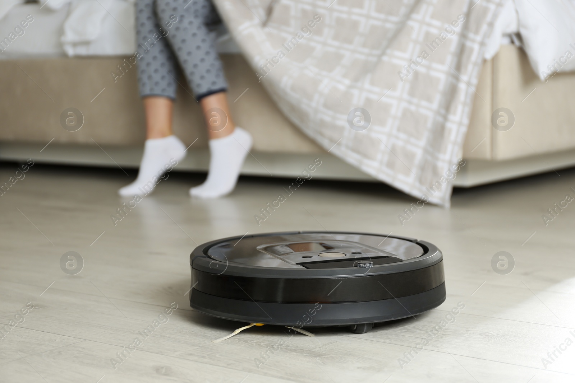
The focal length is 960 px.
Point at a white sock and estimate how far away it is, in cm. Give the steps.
Location: (224, 164)
Endpoints: (206, 197), (243, 130)
Span in the image = sqrt((243 - 206)^2 + (197 - 130)^2) = 77 px
Real span ≈ 18.3 cm
Depth = focal length * real span / span in the image = 960 * 18.3 / 77 = 228.2 cm
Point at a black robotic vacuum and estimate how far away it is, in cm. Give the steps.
Location: (316, 278)
Endpoints: (191, 279), (443, 278)
Span in the image = sqrt((443 - 191)^2 + (279 - 278)^2) = 252 px
Real span ≈ 35.7 cm
Depth = focal length * real span / span in the image = 960 * 35.7 / 252 = 136.0 cm
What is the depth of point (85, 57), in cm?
256.7
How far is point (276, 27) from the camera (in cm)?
224.1
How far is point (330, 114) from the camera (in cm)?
212.8
